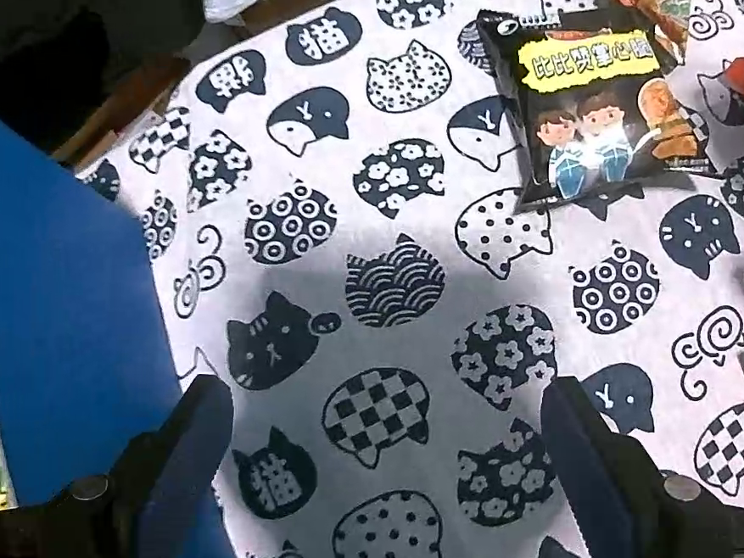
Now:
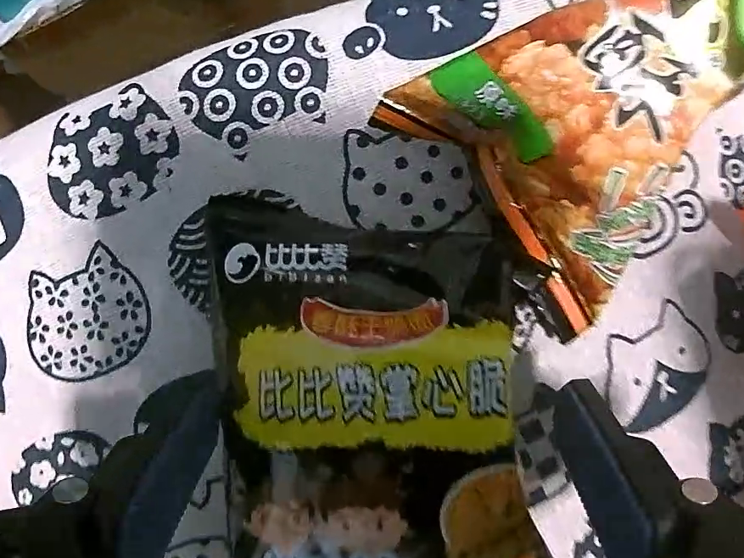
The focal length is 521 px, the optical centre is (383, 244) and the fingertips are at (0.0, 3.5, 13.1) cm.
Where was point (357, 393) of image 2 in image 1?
[582, 59]
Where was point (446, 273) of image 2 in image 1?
[607, 18]
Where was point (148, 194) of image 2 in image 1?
[441, 15]
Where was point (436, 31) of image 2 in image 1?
out of view
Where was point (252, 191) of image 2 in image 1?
[499, 11]
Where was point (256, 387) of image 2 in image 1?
[532, 66]
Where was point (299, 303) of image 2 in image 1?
[543, 33]
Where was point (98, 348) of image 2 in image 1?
[419, 92]
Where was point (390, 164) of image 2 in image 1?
[562, 0]
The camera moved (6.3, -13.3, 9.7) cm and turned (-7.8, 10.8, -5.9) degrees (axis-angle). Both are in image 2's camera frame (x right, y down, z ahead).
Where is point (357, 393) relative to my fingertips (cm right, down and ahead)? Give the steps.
In image 1: (582, 59)
Lens distortion: too large to triangulate
Depth ≈ 10.9 cm
Right of the camera = (x - centre x) · depth / focal length = (357 - 383) · 10.9 / 521 = -0.5 cm
Down from the camera = (y - centre y) · depth / focal length = (393 - 244) · 10.9 / 521 = 3.1 cm
From the fingertips = (right, down, depth) - fingertips = (-0.5, 3.1, 10.9) - (0.0, 3.5, 13.1) = (-0.5, -0.4, -2.2) cm
Would the fingertips close on that exact spot? yes
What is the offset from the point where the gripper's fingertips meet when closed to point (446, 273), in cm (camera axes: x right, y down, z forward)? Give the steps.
In image 1: (607, 18)
Lens distortion: too large to triangulate
Depth ≈ 11.9 cm
Right of the camera = (x - centre x) · depth / focal length = (446 - 383) · 11.9 / 521 = 1.4 cm
Down from the camera = (y - centre y) · depth / focal length = (273 - 244) · 11.9 / 521 = 0.7 cm
From the fingertips = (right, down, depth) - fingertips = (1.4, 0.7, 11.9) - (0.0, 3.5, 13.1) = (1.4, -2.8, -1.2) cm
Would the fingertips close on that exact spot? no
